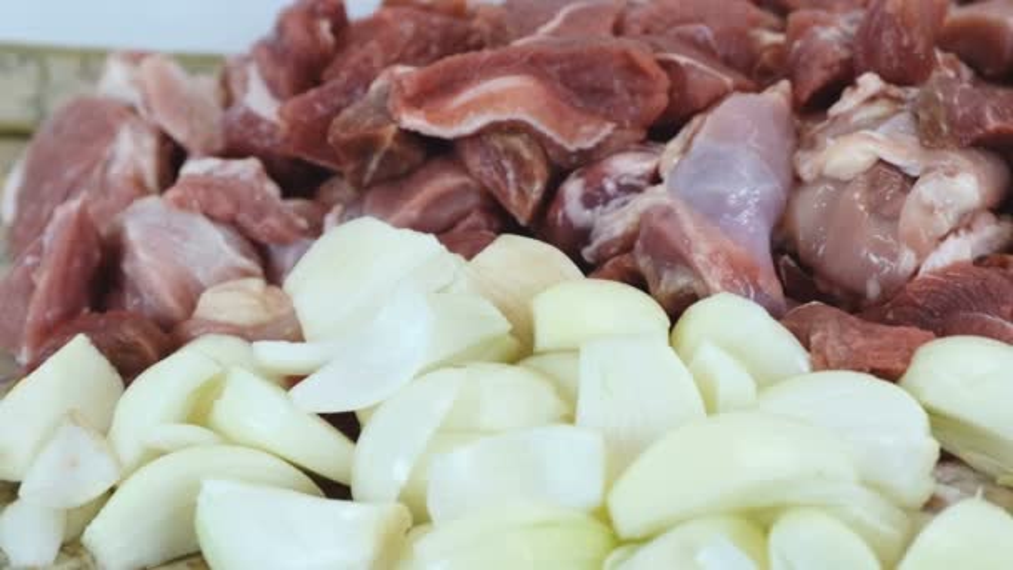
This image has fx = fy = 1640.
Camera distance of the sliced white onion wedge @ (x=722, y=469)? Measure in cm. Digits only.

35.9

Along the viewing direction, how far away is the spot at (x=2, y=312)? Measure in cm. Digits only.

52.6

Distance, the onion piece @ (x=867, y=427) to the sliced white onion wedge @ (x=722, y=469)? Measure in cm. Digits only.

4.2

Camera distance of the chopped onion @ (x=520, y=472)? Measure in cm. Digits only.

37.5

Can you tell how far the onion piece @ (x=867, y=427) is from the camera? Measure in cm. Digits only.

37.9

